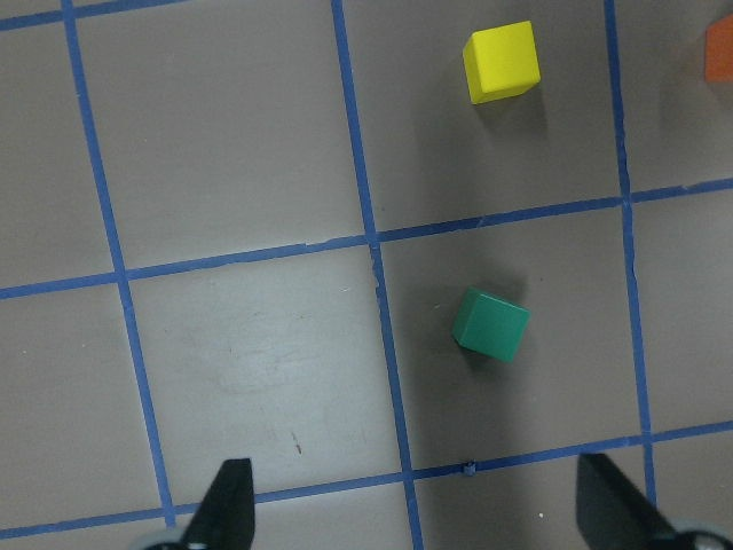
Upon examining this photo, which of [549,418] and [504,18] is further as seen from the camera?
[549,418]

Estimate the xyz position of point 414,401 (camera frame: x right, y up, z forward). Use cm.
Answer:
(4.3, -12.1, 51.7)

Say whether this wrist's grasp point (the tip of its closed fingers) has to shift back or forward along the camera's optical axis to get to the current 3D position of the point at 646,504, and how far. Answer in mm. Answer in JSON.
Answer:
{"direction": "back", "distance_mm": 43}

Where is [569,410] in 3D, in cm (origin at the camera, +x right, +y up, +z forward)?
(19.7, -13.1, 52.2)

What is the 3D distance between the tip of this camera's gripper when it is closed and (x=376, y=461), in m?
0.38

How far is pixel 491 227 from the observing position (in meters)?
0.50

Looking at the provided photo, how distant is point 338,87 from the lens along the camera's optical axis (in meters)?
0.48

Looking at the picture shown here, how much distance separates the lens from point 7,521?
1.712 ft

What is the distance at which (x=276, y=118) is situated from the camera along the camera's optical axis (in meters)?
0.48

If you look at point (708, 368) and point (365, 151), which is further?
point (708, 368)

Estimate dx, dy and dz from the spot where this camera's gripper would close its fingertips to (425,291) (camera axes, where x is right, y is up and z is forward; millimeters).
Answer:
(41, 44, 344)

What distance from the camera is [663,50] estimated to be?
1.588 ft

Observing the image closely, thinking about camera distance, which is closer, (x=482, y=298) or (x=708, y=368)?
(x=482, y=298)

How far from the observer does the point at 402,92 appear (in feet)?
1.58

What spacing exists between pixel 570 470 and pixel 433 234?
0.27 m

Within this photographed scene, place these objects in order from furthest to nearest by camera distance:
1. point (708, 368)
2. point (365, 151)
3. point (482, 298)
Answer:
point (708, 368)
point (365, 151)
point (482, 298)

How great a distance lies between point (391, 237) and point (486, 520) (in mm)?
300

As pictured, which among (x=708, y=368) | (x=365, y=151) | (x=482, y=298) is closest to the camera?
(x=482, y=298)

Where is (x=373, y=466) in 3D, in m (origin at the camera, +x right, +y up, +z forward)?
(0.004, -0.187, 0.523)

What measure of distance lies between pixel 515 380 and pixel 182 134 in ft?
1.28

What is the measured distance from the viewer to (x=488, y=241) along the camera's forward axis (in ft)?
1.64

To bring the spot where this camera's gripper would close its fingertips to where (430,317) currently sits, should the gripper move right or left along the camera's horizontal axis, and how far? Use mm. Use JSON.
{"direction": "right", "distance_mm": 45}

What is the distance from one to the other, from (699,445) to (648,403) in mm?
70

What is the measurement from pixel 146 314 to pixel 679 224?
1.679ft

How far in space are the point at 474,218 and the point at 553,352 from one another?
0.498ft

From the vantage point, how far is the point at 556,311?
1.672ft

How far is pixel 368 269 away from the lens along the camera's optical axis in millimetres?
500
